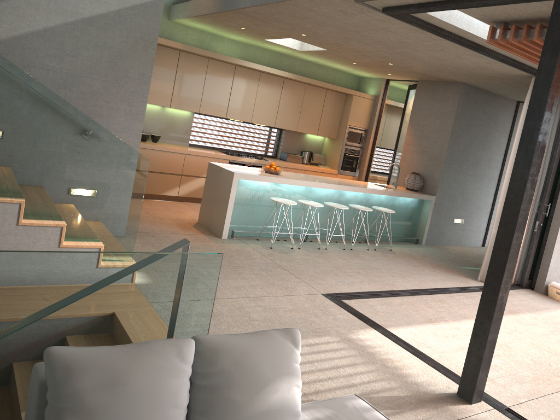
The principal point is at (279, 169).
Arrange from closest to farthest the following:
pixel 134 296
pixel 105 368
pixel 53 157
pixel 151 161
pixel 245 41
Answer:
pixel 105 368, pixel 134 296, pixel 53 157, pixel 151 161, pixel 245 41

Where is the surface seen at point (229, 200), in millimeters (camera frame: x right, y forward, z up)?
(-656, 6340, -407)

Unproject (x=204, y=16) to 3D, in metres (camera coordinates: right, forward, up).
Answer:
(-1.11, 7.10, 2.24)

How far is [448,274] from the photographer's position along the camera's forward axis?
22.7 feet

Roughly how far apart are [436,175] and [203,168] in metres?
4.14

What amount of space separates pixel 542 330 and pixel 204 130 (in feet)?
20.3

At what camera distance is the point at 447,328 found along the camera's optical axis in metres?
4.82

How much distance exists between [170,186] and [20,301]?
6172 mm

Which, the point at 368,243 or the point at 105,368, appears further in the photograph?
the point at 368,243

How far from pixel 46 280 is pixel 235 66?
273 inches

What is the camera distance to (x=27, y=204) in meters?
3.81

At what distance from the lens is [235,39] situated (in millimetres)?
8677

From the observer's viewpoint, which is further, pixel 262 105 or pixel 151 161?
pixel 262 105

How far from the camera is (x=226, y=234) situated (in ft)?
21.0

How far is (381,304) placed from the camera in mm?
5124

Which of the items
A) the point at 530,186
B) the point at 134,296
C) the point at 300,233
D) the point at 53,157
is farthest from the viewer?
the point at 300,233

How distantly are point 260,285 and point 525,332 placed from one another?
2.89 metres

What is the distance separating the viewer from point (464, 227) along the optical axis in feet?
30.4

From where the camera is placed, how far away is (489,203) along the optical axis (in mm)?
9545

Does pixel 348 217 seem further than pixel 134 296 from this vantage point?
Yes

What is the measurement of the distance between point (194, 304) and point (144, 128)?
6332mm

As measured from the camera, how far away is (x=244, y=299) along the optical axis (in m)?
4.46

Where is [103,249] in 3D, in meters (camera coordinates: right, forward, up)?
(-1.51, 4.12, -0.68)
